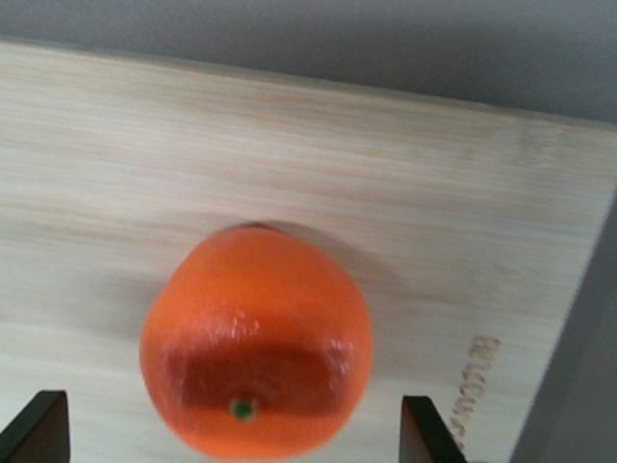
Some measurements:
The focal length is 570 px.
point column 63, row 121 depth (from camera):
18 cm
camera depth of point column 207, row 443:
17 cm
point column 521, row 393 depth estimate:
23 cm
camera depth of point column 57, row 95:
18 cm
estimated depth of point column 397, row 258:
21 cm
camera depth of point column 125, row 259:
21 cm
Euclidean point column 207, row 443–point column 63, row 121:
12 cm
